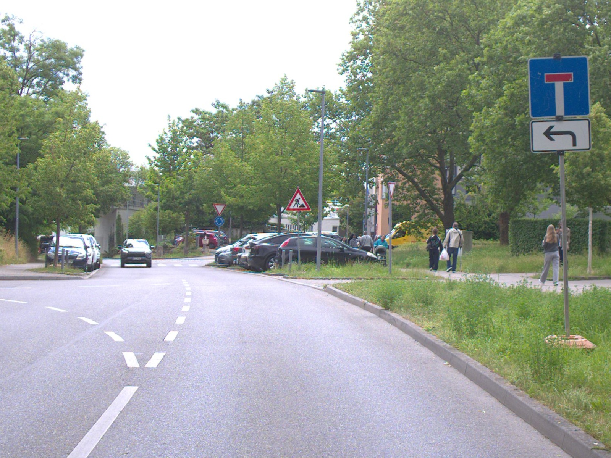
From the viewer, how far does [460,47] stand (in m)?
68.8

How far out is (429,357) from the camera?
1447cm

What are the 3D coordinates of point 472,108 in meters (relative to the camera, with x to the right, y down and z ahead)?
(8.41, -6.02, 66.07)

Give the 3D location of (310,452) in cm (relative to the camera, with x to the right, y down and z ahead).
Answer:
(3, 144, 853)

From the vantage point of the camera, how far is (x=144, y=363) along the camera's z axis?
43.9ft

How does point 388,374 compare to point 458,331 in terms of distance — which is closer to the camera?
point 388,374

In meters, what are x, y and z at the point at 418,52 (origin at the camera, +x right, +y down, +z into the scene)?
(6.23, -9.66, 71.97)

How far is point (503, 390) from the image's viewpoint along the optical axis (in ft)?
36.4

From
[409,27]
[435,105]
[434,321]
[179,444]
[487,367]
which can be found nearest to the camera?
[179,444]

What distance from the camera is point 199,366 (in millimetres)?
13134

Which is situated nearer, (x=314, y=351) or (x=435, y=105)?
(x=314, y=351)

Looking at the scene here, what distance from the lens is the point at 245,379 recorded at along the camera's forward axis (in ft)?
40.0

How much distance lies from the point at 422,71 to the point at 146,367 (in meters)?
60.9

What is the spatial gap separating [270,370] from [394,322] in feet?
22.7

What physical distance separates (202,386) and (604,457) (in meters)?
4.78

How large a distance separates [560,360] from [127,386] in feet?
12.3

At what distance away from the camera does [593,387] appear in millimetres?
10268

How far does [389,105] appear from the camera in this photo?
76.6 meters

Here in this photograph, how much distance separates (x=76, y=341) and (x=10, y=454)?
7.70m

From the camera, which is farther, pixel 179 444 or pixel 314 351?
pixel 314 351

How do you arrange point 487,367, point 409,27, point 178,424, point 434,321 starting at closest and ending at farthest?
1. point 178,424
2. point 487,367
3. point 434,321
4. point 409,27

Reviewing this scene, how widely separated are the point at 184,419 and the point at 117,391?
1657 millimetres

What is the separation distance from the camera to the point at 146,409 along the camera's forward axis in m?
10.2
